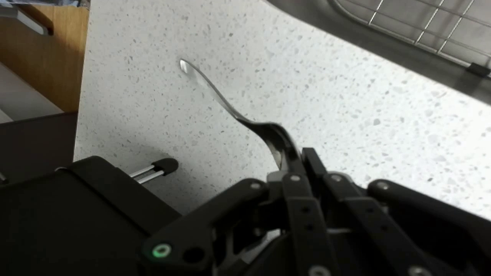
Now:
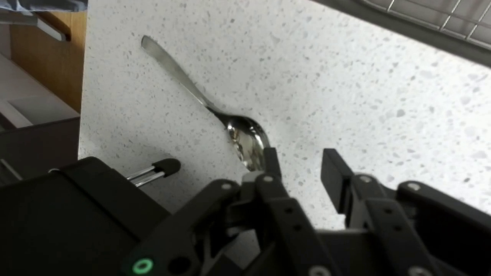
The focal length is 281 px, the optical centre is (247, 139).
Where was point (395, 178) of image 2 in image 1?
[371, 177]
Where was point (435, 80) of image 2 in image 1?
[405, 95]
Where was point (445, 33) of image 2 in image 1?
[419, 46]
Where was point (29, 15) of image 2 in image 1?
[9, 7]
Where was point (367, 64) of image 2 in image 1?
[349, 79]
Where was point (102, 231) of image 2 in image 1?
[112, 224]
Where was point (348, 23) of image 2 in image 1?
[333, 43]
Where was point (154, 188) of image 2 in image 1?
[151, 185]
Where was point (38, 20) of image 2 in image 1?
[18, 12]
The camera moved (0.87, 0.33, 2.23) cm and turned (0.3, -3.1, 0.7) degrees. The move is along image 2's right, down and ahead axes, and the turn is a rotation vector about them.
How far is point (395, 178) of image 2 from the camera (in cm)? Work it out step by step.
Match in image 1: (371, 177)
Lens distortion: small
With the camera's turn undone = (371, 177) rotated by (-0.3, 3.1, -0.7) degrees = (390, 178)
Shift in x = 390 − 395 = -5 px, too small to triangulate
Estimated depth ≈ 17.2 cm
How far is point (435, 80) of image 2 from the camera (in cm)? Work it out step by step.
Match in image 1: (405, 95)
Lens distortion: small
With the camera's turn undone = (405, 95) rotated by (-0.3, 3.1, -0.7) degrees = (425, 93)
Shift in y = 93 − 80 = 13 px
Pixels from centre = 93 − 139 = -46 px
Depth = (focal length × move down − pixels from centre × move ahead) ÷ shift = (281 × 0.33 − (-46) × 2.23) ÷ 13 = (92.73 − (-102.58)) ÷ 13 = 195.31 ÷ 13 = 15.0 cm
